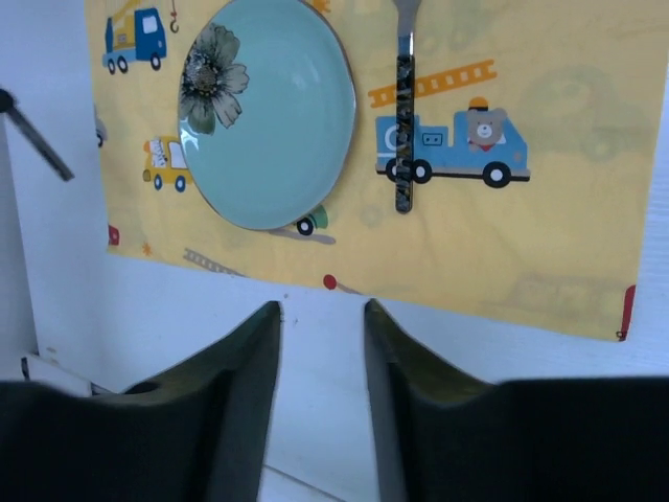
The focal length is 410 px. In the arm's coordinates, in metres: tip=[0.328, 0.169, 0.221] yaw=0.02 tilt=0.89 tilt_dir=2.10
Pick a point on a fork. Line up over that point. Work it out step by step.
Fork: at (405, 18)
Going straight down, the gripper lands at: (460, 249)
Gap right in the picture: about -0.041 m
Gap up in the picture: about 0.170 m
Picture right, in the arm's axes = (cos(yaw), sin(yaw)) = (cos(0.02), sin(0.02)) = (1.000, 0.020)
Picture up, in the arm's axes = (-sin(yaw), cos(yaw)) = (-0.020, 1.000)
Move = gap right * picture right + gap up * picture up = -0.041 * (1.000, 0.020) + 0.170 * (-0.020, 1.000) = (-0.044, 0.169) m
New position = tip + move = (0.328, 0.169) + (-0.044, 0.169) = (0.284, 0.338) m
Distance to move = sqrt((-0.044)^2 + 0.169^2) = 0.175 m
Lined up already (within 0.02 m)? 0.175 >= 0.02, so no
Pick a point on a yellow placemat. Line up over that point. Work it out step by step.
Yellow placemat: at (539, 251)
Going straight down, the gripper lands at: (460, 249)
Gap right in the picture: about 0.054 m
Gap up in the picture: about 0.001 m
Picture right, in the arm's axes = (cos(yaw), sin(yaw)) = (cos(0.02), sin(0.02)) = (1.000, 0.020)
Picture up, in the arm's axes = (-sin(yaw), cos(yaw)) = (-0.020, 1.000)
Move = gap right * picture right + gap up * picture up = 0.054 * (1.000, 0.020) + 0.001 * (-0.020, 1.000) = (0.054, 0.002) m
New position = tip + move = (0.328, 0.169) + (0.054, 0.002) = (0.382, 0.171) m
Distance to move = sqrt(0.054^2 + 0.002^2) = 0.054 m
Lined up already (within 0.02 m)? 0.054 >= 0.02, so no
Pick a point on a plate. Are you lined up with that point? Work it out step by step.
Plate: at (268, 93)
Going straight down, the gripper lands at: (460, 249)
Gap right in the picture: about -0.167 m
Gap up in the picture: about 0.132 m
Picture right, in the arm's axes = (cos(yaw), sin(yaw)) = (cos(0.02), sin(0.02)) = (1.000, 0.020)
Picture up, in the arm's axes = (-sin(yaw), cos(yaw)) = (-0.020, 1.000)
Move = gap right * picture right + gap up * picture up = -0.167 * (1.000, 0.020) + 0.132 * (-0.020, 1.000) = (-0.170, 0.129) m
New position = tip + move = (0.328, 0.169) + (-0.170, 0.129) = (0.158, 0.298) m
Distance to move = sqrt((-0.170)^2 + 0.129^2) = 0.213 m
Lined up (within 0.02 m)? 0.213 >= 0.02, so no
